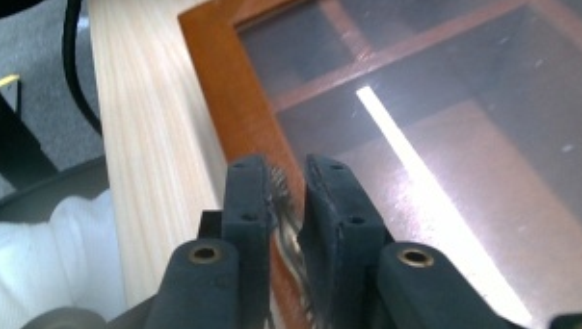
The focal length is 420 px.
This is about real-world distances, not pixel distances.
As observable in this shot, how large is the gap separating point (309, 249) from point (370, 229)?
0.02m

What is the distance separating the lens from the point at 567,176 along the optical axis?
17.6cm

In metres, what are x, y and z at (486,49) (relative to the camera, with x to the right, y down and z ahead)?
(0.088, -0.052, 0.199)

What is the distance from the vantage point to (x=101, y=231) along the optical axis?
0.29 metres

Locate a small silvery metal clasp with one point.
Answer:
[284, 214]

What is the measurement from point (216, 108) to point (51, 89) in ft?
4.44

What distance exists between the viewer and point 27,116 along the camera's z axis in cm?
124.1

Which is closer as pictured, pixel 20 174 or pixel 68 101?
pixel 20 174

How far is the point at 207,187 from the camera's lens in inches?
8.51

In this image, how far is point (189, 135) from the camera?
0.770 ft

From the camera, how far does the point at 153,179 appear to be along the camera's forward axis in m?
0.23

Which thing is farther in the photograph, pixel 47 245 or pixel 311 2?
pixel 47 245

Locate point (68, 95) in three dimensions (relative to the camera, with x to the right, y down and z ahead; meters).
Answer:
(-0.698, -0.218, 1.247)

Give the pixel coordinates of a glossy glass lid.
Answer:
[515,108]

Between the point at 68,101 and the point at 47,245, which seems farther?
the point at 68,101

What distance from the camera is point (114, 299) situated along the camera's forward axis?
26.0cm

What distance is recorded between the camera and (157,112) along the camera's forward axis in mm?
248

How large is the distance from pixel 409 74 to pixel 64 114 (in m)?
1.26

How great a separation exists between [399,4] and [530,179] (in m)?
0.10
